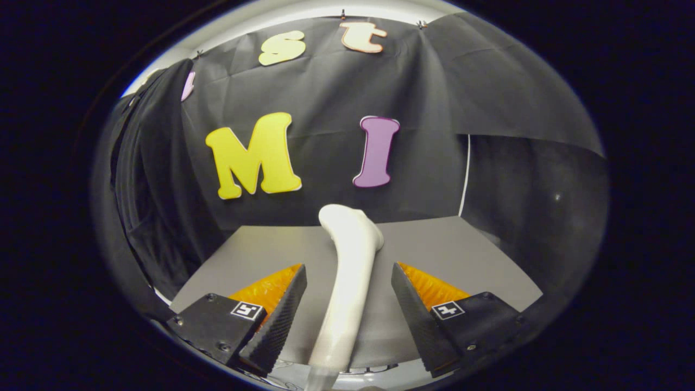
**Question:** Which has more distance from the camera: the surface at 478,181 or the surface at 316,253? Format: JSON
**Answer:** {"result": "surface at 478,181"}

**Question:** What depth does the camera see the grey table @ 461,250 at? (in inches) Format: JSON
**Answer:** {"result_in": 9.7}

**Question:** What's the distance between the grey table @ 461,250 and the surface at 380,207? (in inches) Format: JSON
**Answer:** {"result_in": 18.3}

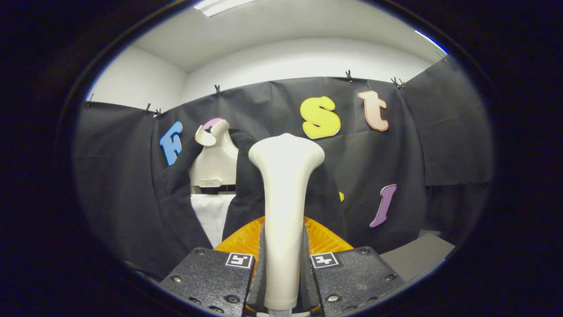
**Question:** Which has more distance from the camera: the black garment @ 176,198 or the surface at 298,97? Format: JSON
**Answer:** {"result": "surface at 298,97"}

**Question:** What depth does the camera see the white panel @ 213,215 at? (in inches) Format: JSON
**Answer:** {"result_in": 7.5}

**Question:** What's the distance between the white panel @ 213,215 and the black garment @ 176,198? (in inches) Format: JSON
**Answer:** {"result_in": 3.0}

